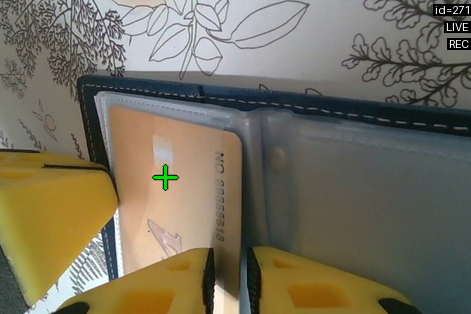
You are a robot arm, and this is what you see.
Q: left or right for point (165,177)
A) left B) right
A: A)
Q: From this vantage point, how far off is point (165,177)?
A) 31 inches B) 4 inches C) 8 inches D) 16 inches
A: B)
